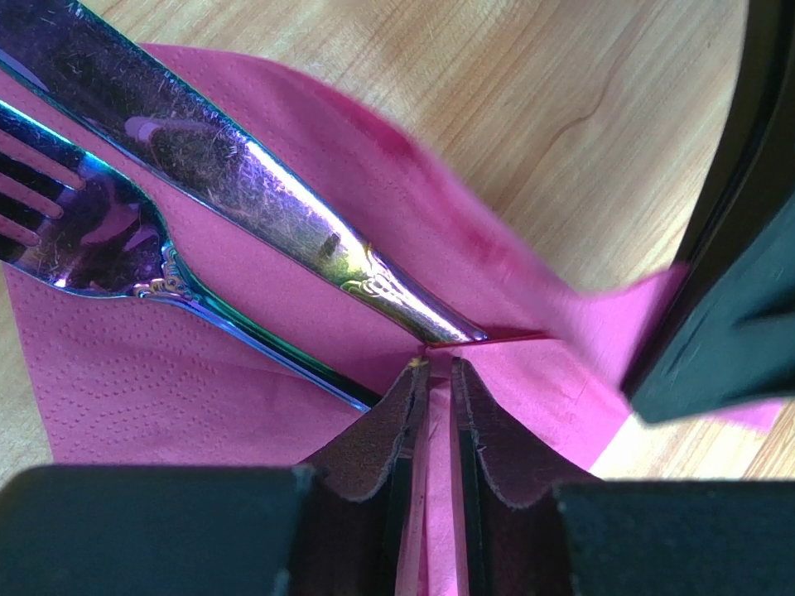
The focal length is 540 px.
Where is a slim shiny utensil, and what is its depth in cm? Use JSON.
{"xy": [46, 40], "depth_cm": 10.0}
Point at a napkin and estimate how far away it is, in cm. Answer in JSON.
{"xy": [156, 391], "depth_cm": 12.1}
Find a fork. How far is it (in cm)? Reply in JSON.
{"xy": [93, 249], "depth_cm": 10.9}
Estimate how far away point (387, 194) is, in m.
0.135
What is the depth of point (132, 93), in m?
0.107
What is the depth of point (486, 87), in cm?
14.4
